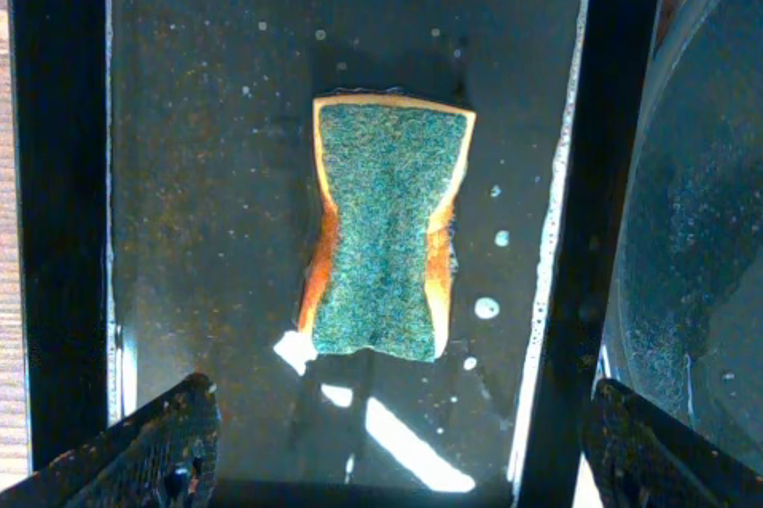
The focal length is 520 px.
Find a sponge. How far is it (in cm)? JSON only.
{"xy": [392, 139], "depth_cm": 16.6}
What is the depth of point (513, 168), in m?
0.199
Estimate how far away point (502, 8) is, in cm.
18.8
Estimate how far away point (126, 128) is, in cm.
18.7
